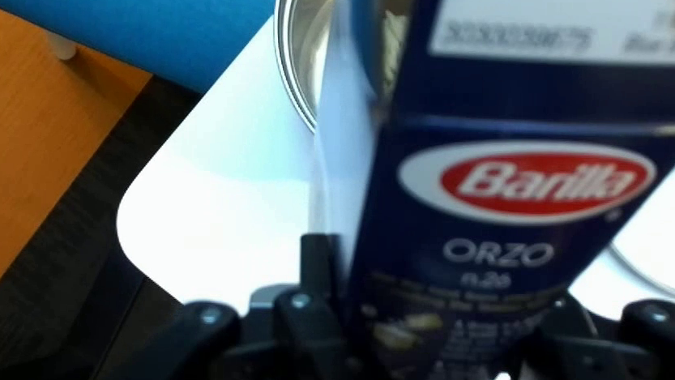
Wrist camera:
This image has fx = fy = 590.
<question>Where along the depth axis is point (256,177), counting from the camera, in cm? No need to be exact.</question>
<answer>40 cm.</answer>
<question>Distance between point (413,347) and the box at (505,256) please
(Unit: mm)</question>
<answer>34 mm.</answer>
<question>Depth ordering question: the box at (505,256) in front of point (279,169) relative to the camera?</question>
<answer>Yep.</answer>
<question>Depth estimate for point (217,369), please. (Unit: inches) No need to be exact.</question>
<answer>4 in.</answer>
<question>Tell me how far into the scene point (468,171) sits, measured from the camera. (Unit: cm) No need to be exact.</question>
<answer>7 cm.</answer>
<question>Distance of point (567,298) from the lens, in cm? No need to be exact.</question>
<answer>13 cm.</answer>
